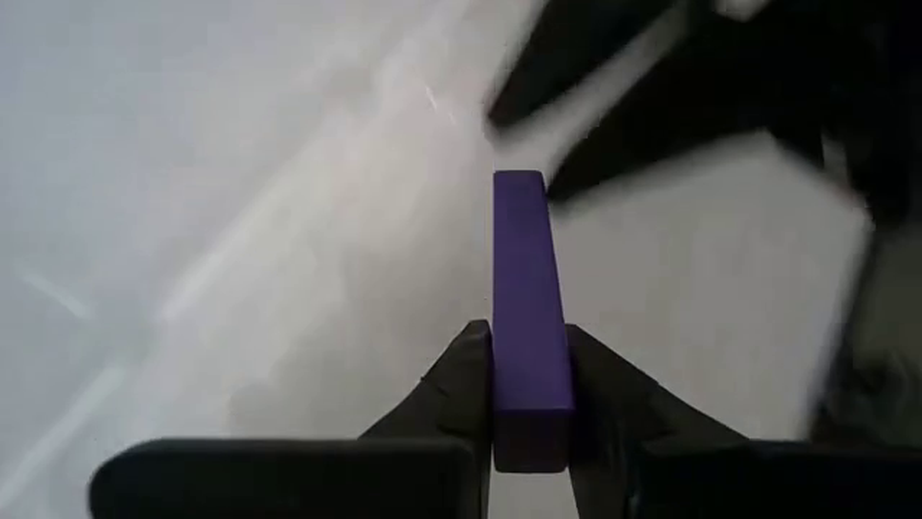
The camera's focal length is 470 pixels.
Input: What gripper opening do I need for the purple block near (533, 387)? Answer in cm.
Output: 1.4 cm
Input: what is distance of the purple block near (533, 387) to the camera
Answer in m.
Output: 0.079 m
